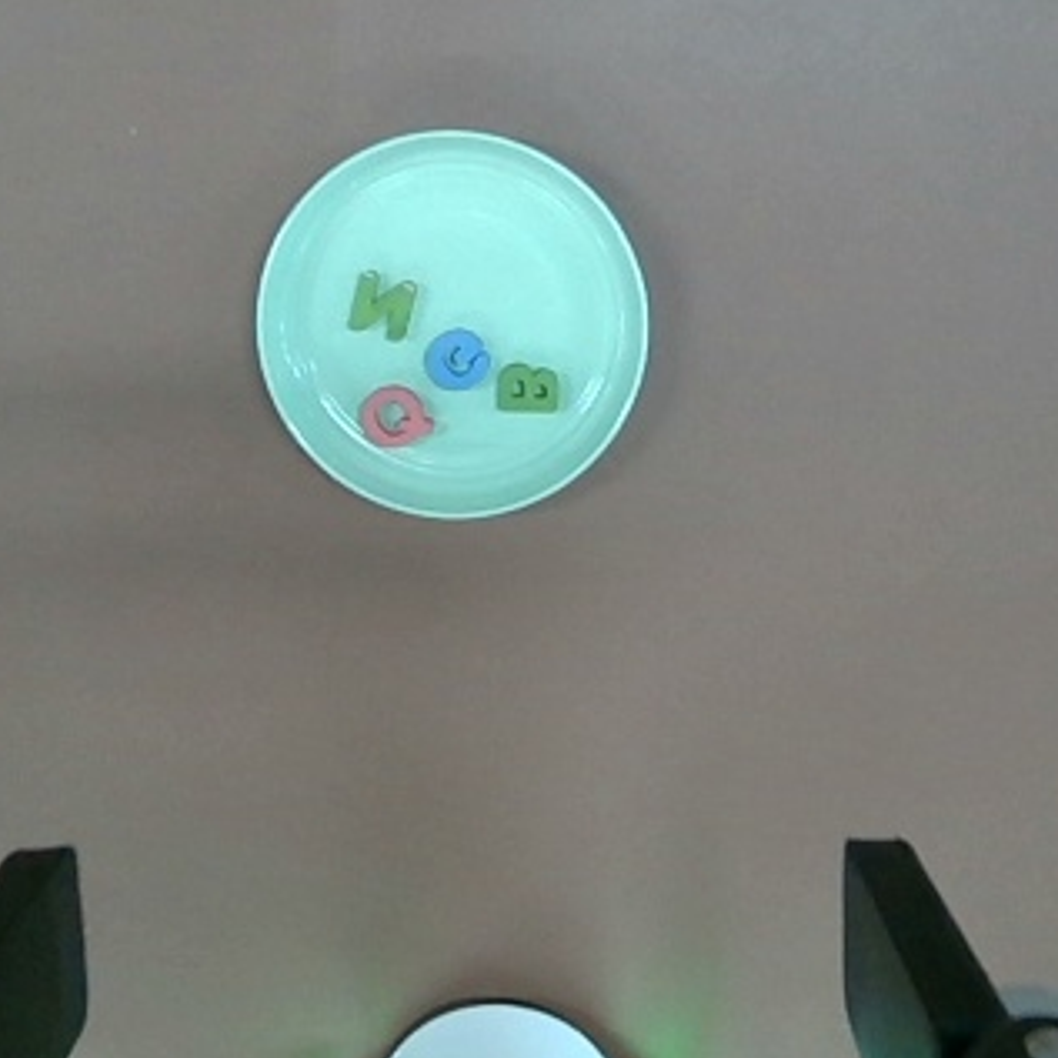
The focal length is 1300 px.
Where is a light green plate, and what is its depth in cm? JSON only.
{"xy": [455, 322], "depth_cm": 67.6}
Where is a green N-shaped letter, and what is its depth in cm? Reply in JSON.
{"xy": [375, 305], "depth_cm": 67.4}
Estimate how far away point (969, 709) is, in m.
0.716
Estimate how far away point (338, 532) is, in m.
0.703
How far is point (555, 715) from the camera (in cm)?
72.1
